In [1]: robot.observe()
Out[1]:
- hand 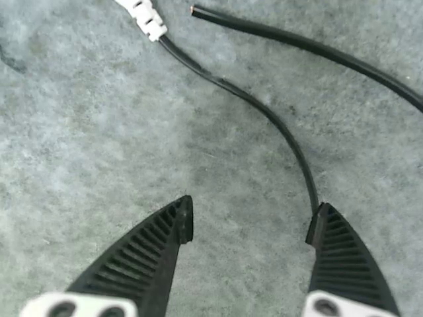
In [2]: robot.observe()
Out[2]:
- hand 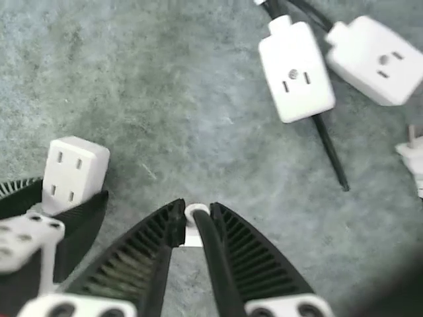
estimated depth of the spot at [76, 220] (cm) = 15.6
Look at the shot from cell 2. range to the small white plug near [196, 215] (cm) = 11.8
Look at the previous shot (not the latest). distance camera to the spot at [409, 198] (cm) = 14.5
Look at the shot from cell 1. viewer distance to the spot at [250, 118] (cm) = 13.6
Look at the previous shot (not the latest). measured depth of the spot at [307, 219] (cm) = 14.5
